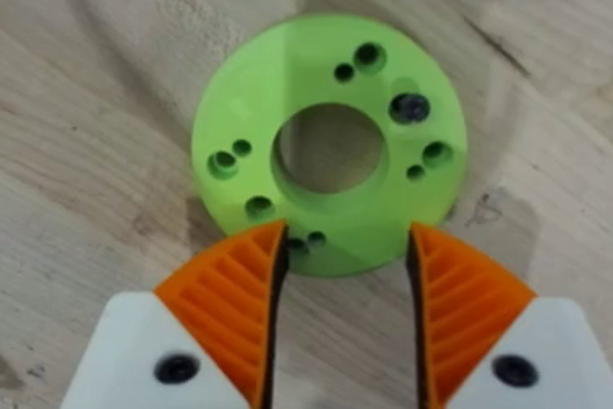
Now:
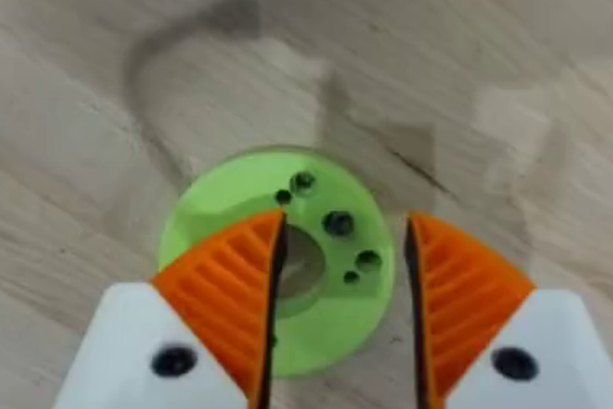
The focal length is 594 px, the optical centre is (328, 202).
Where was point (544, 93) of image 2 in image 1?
out of view
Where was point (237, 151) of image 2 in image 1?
[286, 15]
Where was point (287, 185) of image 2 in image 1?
[350, 58]
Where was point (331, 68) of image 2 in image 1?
out of view
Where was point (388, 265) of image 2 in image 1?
[458, 163]
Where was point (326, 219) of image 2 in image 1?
[394, 103]
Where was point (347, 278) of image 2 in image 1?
[411, 172]
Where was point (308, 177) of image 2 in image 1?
[375, 50]
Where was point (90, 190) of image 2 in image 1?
[106, 56]
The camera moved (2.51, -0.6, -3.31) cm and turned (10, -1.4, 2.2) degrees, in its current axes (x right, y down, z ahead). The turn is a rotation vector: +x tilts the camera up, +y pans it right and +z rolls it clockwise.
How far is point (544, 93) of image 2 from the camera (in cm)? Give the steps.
Match in image 1: out of view, so can't triangulate
Depth ≈ 23.2 cm
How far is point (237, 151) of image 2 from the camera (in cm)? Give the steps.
Match in image 1: (286, 15)
Lens distortion: small
Corrected for the turn = (286, 15) rotated by (-10, 1.4, -2.2) degrees = (297, 126)
Parallax in x = 297 - 237 = 60 px
Pixels from centre = 297 - 328 = -31 px
Depth = (focal length · move right - pixels from centre · move ahead) / parallax = (594 · 2.51 - (-31) · (-3.31)) / 60 = (1490.94 - 102.61) / 60 = 1388.33 / 60 = 23.1 cm
